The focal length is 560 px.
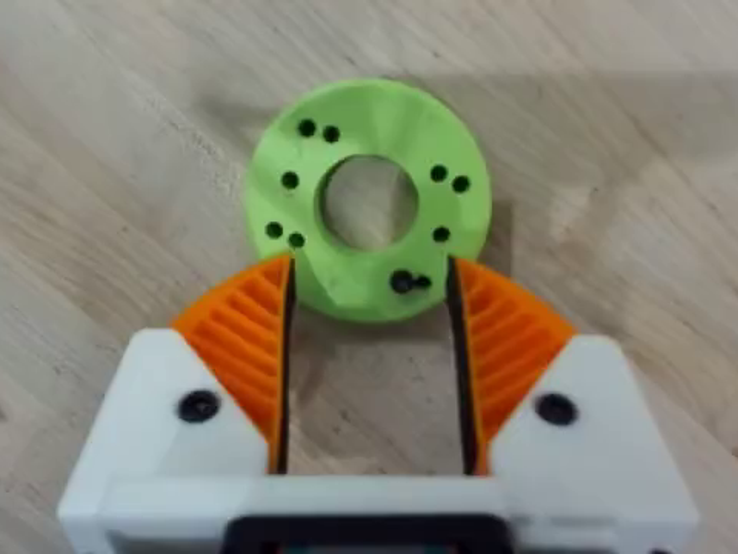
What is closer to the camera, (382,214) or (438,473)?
(382,214)

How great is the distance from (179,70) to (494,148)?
0.13 metres

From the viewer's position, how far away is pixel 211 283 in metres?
0.23

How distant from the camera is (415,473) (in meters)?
0.24

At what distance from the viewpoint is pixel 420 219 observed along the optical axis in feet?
0.71

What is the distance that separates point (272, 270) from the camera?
0.18 m

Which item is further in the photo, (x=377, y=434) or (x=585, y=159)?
(x=377, y=434)

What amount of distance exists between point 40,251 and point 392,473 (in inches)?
6.90

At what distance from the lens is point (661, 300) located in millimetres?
228

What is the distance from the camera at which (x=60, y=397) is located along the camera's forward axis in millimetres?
244

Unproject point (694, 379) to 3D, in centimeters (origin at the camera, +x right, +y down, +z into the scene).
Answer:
(13.4, 4.2, 23.2)

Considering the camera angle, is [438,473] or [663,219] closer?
[663,219]

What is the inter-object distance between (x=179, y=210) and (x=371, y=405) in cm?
11.4

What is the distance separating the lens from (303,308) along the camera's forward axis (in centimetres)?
23.3

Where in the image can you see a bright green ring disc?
(366, 200)

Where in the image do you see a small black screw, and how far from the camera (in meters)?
(406, 283), 0.216 meters

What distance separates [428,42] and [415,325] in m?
0.11

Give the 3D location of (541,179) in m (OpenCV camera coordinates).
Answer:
(0.068, -0.039, 0.222)

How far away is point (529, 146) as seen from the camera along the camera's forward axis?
0.721 ft
